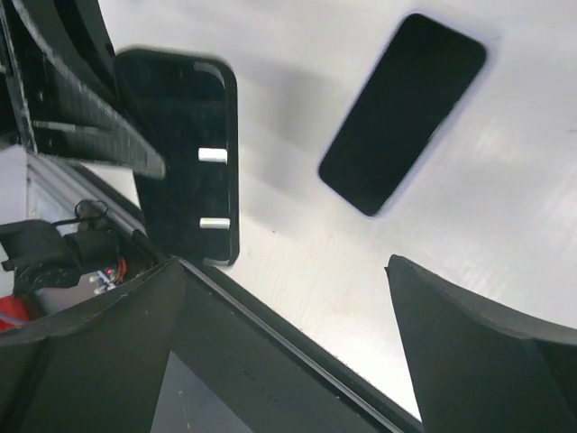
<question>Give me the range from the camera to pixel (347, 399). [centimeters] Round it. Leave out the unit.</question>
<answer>35</answer>
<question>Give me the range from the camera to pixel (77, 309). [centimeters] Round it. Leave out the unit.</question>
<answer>9</answer>
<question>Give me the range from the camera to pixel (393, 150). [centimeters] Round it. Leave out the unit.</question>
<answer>27</answer>
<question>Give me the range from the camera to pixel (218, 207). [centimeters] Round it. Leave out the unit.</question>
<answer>24</answer>
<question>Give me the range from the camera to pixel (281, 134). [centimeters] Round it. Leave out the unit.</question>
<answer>34</answer>
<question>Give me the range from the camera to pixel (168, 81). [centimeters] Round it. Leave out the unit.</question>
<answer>20</answer>
